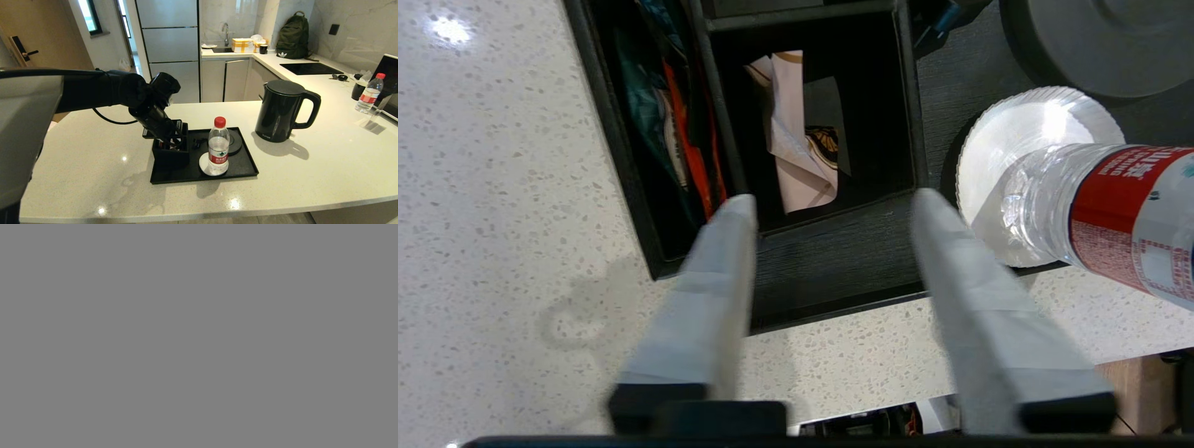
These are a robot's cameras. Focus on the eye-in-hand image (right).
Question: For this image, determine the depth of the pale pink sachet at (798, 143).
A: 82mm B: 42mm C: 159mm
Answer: C

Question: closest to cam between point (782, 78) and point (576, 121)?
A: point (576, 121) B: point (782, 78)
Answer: B

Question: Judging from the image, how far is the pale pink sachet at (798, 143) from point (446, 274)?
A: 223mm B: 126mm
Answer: A

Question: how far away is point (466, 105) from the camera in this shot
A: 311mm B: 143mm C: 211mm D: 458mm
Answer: C

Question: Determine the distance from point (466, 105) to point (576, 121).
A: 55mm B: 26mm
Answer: A

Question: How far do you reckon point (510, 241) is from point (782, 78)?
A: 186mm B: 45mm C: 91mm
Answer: A

